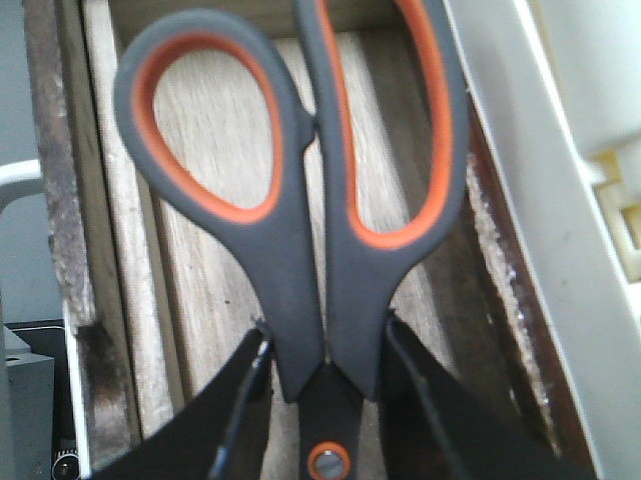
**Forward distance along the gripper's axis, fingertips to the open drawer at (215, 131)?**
About 12.1 centimeters.

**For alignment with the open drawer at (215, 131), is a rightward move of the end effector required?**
No.

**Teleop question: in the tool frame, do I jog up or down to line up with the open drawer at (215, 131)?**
Up.

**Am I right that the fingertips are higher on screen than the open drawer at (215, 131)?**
No.

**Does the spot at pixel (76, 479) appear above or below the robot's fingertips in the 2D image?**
Below.

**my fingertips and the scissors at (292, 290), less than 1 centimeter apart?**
No.

